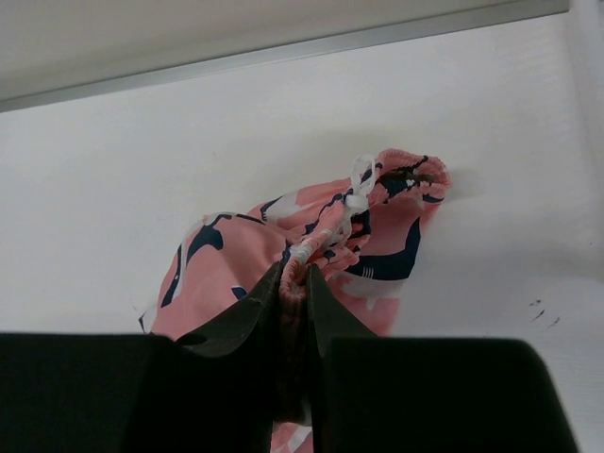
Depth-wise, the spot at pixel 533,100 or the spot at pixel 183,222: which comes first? the spot at pixel 533,100
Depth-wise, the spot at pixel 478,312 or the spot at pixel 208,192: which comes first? the spot at pixel 478,312
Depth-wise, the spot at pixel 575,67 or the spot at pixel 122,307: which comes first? the spot at pixel 575,67
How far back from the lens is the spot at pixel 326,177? ~409 mm
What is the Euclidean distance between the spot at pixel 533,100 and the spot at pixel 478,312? ~221 mm
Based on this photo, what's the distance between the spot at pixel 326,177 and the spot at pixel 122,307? ~288 mm
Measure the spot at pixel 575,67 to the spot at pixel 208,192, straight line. ~408 mm
